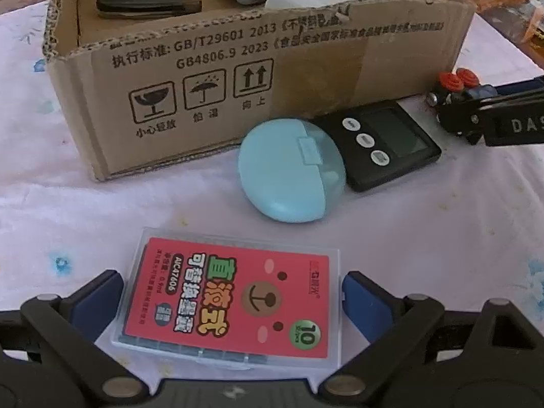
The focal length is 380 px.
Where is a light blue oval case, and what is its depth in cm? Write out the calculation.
Location: (290, 164)
Edge pixels: (238, 170), (345, 170)
Size in the image = 345 - 238 = 107 px
Actual size: about 5.1 cm
Depth = focal length * actual size / size in the image = 380 * 5.1 / 107 = 18.1 cm
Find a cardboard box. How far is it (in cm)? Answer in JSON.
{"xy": [177, 89], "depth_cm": 15.8}
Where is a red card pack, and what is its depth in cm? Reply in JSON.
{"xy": [202, 297], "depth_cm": 13.9}
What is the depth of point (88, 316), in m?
0.11
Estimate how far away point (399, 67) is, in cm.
20.3
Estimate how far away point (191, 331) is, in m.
0.13
